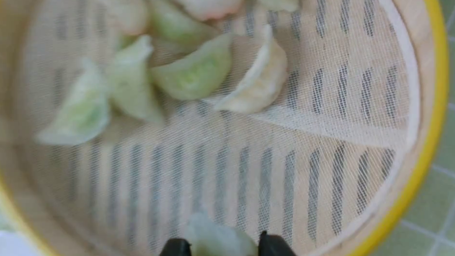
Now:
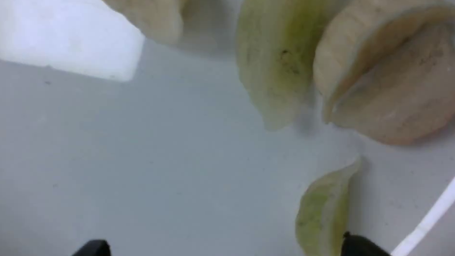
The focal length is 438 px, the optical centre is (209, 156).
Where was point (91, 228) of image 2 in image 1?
out of view
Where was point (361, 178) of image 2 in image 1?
out of view
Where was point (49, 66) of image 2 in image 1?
out of view
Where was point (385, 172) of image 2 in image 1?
out of view
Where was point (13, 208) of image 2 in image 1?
out of view
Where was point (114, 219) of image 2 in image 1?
out of view
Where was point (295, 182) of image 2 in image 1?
out of view
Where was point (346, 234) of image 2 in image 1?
on the gripper
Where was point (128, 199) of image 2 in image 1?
out of view
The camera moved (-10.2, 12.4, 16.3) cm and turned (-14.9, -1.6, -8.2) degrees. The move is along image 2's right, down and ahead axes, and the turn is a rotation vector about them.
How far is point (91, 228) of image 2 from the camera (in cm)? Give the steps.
Same point in image 1: out of view, so can't triangulate
Estimated depth ≈ 19.1 cm
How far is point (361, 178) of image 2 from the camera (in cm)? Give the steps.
Same point in image 1: out of view, so can't triangulate
Estimated depth ≈ 16.4 cm
